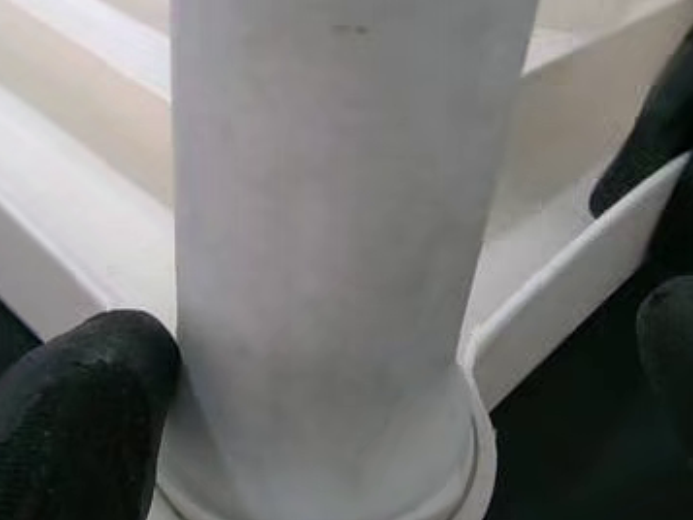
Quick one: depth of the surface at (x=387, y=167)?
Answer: 2.8 inches
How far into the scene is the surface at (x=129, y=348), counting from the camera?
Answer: 3.2 inches
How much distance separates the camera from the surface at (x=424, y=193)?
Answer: 2.9 inches
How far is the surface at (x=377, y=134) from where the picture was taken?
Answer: 2.7 inches
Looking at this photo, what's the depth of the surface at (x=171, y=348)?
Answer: 3.6 inches
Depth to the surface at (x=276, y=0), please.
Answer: 2.6 inches
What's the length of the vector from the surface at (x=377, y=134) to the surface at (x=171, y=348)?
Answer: 1.5 inches
